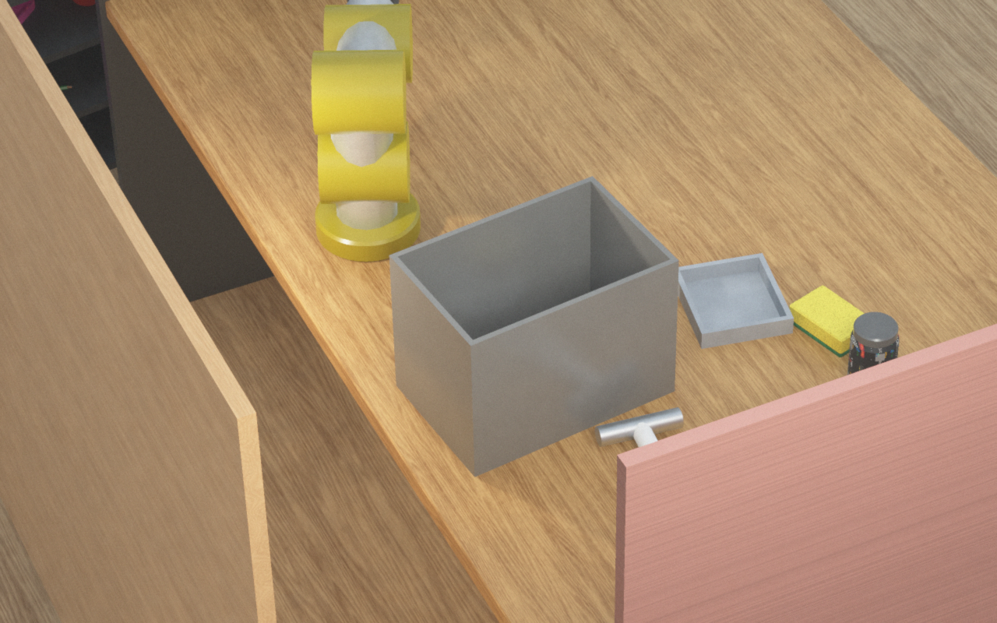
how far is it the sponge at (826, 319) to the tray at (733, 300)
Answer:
0.14 m.
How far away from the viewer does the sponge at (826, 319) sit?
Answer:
3.76 m.
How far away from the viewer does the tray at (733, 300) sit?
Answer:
3.83 m.
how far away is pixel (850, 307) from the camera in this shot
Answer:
3.77 m.
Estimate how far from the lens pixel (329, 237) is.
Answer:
3.90 m.
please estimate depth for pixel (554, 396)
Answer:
3.58 m.
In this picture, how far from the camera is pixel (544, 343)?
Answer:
3.51 m.
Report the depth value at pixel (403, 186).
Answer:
3.84 m.
